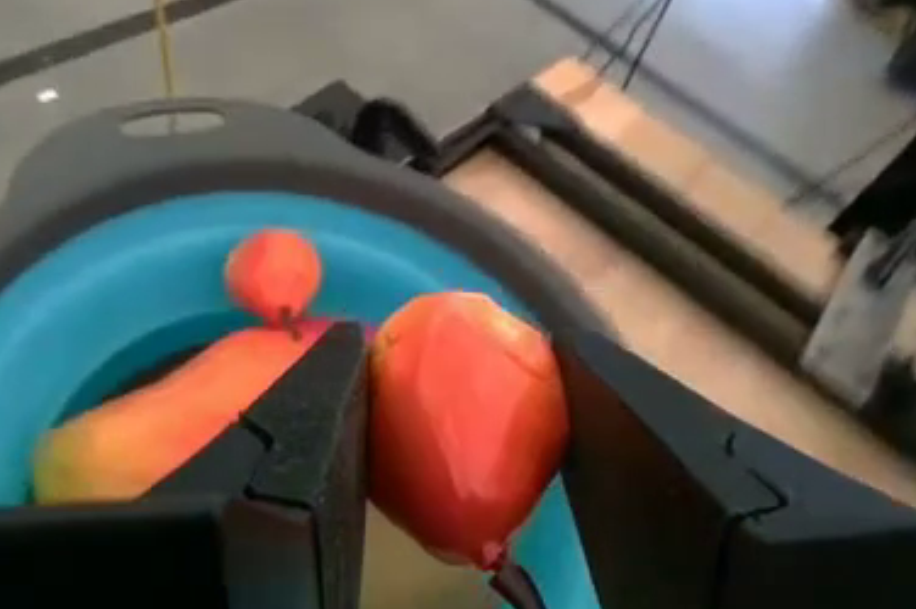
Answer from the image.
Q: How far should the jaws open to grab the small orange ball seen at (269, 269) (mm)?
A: 30
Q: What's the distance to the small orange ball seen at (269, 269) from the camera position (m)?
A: 0.243
